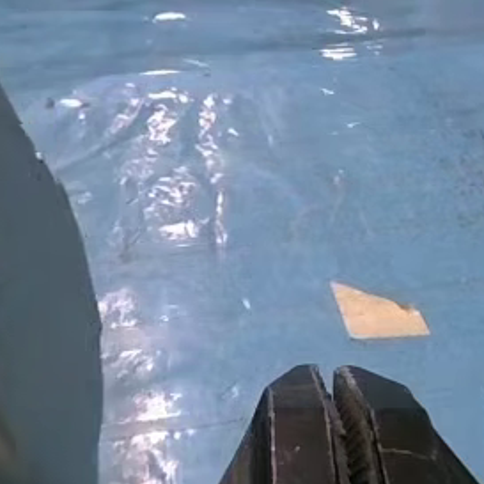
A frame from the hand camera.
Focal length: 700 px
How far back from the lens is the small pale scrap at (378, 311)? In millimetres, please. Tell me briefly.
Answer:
The small pale scrap at (378, 311) has a depth from the camera of 221 millimetres.
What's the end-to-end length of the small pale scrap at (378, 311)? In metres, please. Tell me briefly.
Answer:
Physically, the small pale scrap at (378, 311) is about 0.029 metres in length.
